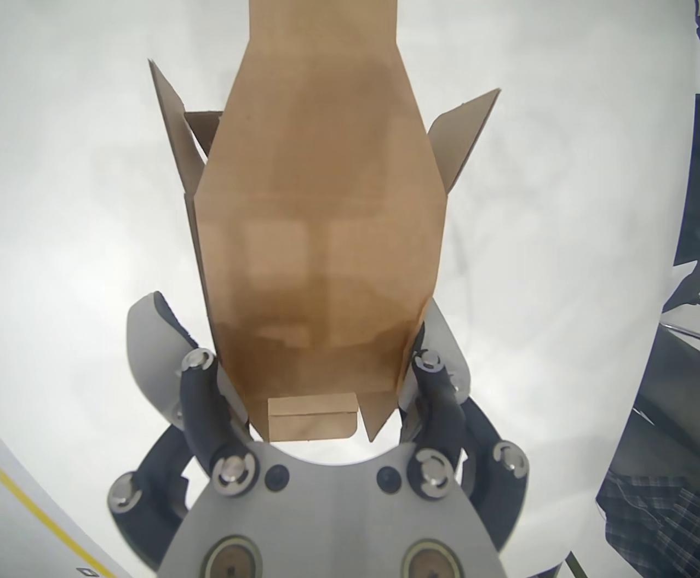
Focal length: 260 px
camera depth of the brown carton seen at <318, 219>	7.7 cm.
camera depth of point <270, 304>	8.3 cm.
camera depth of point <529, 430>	24.6 cm.
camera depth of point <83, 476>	19.0 cm.
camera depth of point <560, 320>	20.6 cm.
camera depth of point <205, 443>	6.0 cm.
